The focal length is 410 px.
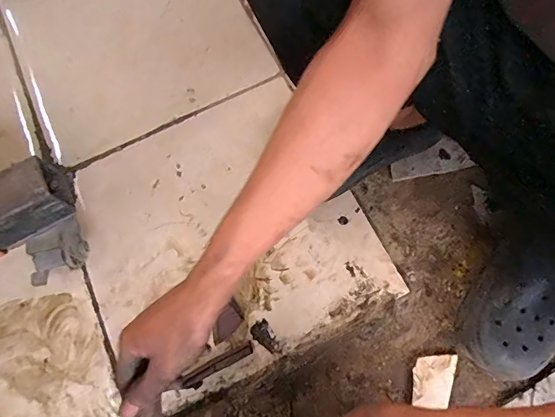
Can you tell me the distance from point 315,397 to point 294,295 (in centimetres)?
13.0

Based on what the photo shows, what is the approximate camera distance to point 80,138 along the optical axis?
0.679 metres

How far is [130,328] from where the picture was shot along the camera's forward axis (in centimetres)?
36.5

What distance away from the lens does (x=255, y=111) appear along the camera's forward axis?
65.4 cm

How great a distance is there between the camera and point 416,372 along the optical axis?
1.751 ft

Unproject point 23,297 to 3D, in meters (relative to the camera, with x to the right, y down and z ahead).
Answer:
(-0.358, 0.126, 0.599)

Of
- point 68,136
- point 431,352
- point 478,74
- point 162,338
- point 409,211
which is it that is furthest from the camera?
point 68,136

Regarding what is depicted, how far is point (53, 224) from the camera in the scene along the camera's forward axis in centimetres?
52.2

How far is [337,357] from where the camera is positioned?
0.551 metres

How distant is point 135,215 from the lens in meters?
0.629

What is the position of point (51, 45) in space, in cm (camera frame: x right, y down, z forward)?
(-38.3, -27.7, 70.7)

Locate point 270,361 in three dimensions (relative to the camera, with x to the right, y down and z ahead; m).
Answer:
(-0.009, 0.201, 0.550)

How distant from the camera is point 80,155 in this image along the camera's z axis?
675 mm

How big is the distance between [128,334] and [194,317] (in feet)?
0.228

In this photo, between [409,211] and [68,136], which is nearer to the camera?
[409,211]

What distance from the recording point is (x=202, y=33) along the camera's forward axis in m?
0.740

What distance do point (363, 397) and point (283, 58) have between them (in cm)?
43.6

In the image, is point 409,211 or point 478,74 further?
point 409,211

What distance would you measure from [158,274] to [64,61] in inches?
15.60

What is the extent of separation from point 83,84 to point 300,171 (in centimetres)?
52.7

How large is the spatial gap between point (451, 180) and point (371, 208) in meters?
0.129

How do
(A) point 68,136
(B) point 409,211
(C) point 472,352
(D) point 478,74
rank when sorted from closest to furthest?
(D) point 478,74 → (C) point 472,352 → (B) point 409,211 → (A) point 68,136
